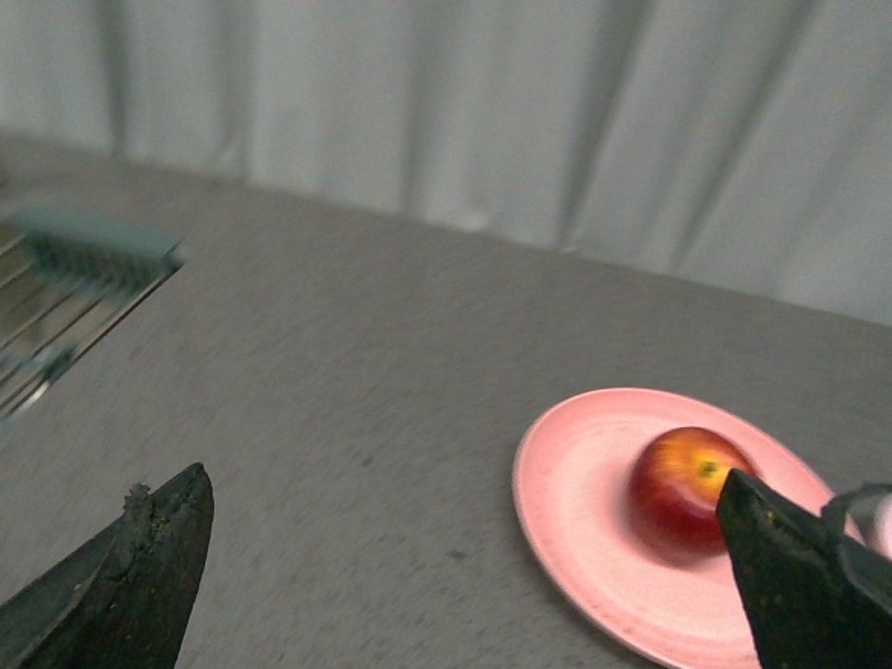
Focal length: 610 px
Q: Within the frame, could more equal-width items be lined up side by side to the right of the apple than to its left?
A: no
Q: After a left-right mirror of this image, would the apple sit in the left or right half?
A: left
